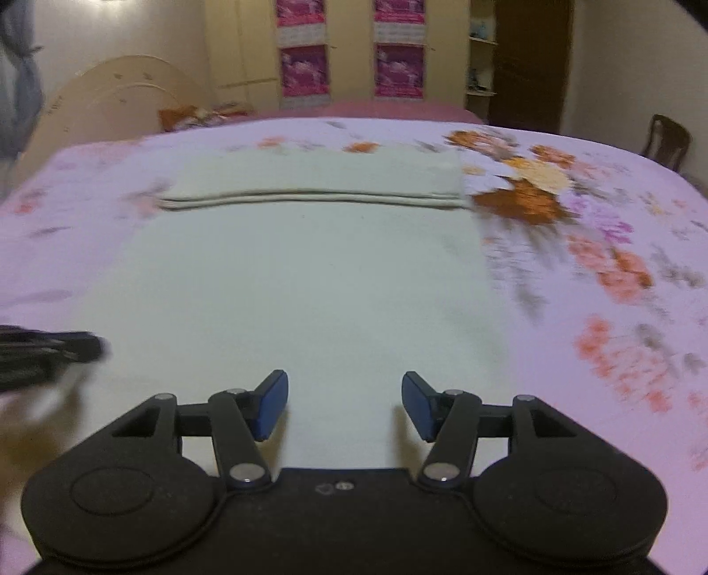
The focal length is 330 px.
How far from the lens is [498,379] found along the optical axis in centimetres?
18.3

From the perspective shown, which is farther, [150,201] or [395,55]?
[395,55]

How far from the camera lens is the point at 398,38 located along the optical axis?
1.911 m

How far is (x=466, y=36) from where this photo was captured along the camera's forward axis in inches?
71.67

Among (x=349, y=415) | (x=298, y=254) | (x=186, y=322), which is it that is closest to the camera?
(x=349, y=415)

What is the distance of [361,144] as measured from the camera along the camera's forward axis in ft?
1.617

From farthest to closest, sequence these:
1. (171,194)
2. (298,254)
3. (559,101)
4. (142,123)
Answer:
(559,101) > (142,123) > (171,194) > (298,254)

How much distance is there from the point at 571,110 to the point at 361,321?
12.177ft

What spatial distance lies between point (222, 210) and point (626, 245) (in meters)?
0.479

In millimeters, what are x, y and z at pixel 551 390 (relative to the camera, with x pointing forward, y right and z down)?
(174, 129, 56)

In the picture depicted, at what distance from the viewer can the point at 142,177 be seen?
1.550 ft

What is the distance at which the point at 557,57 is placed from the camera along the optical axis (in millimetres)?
2032

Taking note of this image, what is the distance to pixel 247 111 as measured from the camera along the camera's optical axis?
2315 millimetres

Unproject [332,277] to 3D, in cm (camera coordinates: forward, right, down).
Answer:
(25.4, -1.2, -1.8)

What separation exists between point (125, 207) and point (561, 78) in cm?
367.6

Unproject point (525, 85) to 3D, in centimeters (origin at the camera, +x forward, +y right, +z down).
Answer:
(232.9, 172.0, -209.3)

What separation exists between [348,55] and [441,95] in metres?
0.813

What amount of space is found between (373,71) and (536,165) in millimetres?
2335

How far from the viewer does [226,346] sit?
0.210 m

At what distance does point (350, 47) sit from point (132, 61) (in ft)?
5.274

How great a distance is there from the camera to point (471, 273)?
253mm

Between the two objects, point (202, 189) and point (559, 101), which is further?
point (559, 101)
